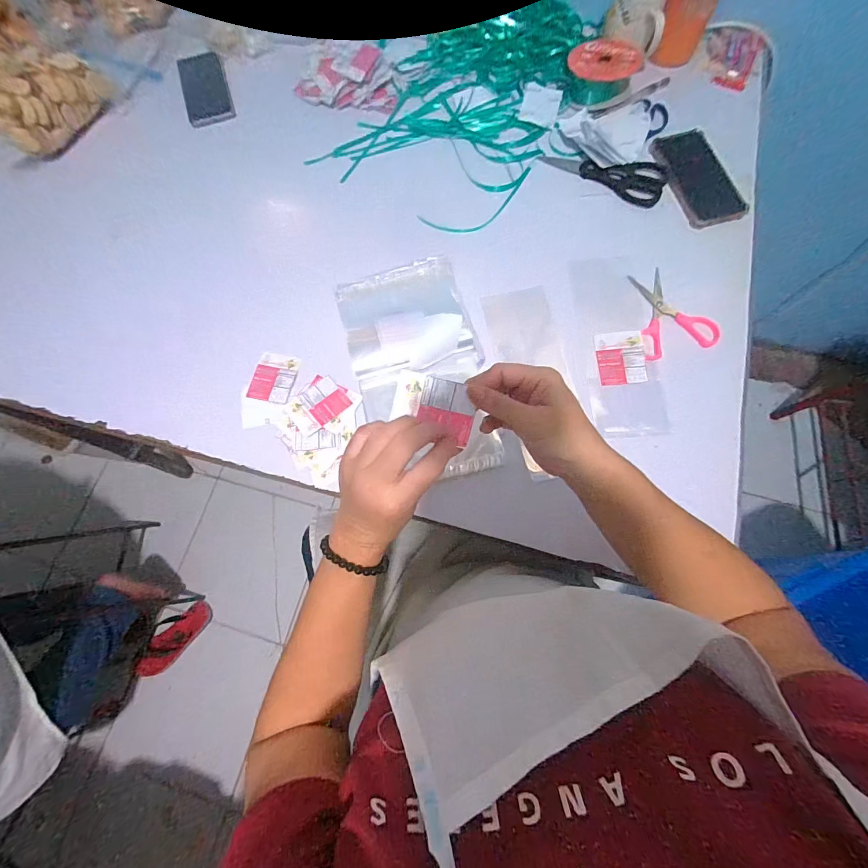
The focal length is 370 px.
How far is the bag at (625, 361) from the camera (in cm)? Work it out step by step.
Edge pixels: (605, 259), (634, 438)
Actual size across the line of sight ≈ 24.2 cm
Apparent size = √((634 - 605)² + (438 - 259)²) = 181 px
Distance from the camera = focal length × actual size / apparent size = 370 × 24.2 / 181 = 49.5 cm
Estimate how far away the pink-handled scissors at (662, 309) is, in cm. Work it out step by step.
Edge pixels: (629, 275), (649, 362)
Actual size across the line of sight ≈ 12.0 cm
Apparent size = √((649 - 629)² + (362 - 275)²) = 89 px
Distance from the camera = focal length × actual size / apparent size = 370 × 12.0 / 89 = 49.9 cm
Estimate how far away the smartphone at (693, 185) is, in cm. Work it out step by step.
Edge pixels: (675, 133), (724, 223)
Actual size across the line of sight ≈ 15.1 cm
Apparent size = √((724 - 675)² + (223 - 133)²) = 102 px
Distance from the camera = focal length × actual size / apparent size = 370 × 15.1 / 102 = 54.8 cm
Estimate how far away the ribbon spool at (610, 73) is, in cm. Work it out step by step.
Edge pixels: (566, 62), (644, 62)
Actual size across the line of sight ≈ 12.4 cm
Apparent size = 644 - 566 = 78 px
Distance from the camera = focal length × actual size / apparent size = 370 × 12.4 / 78 = 58.8 cm
